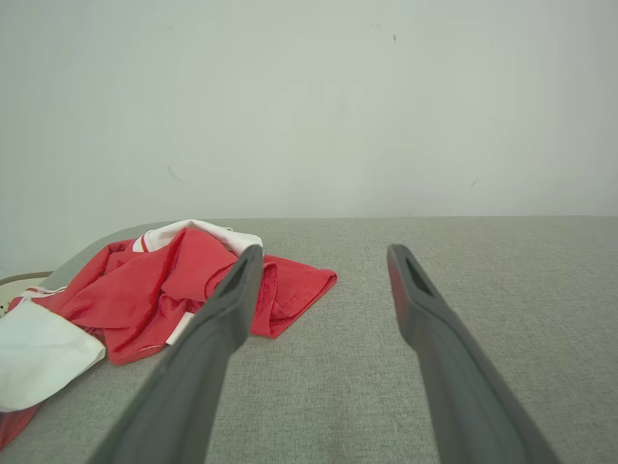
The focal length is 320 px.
Prompt: Which object lies further away from the lens, point [13, 36] or point [346, 257]?
Response: point [13, 36]

Prompt: distance from camera to point [387, 403] in centimetres? Round it.
Response: 19

Prompt: How far is point [325, 248] from where the picture was taken in centimetres? Round it.
Response: 35

Prompt: Estimate depth: point [452, 381]. Report lengths in centimetres. Round it.
Response: 6

Prompt: What's the camera's distance to point [174, 164] in centimetres? Round it.
Response: 58

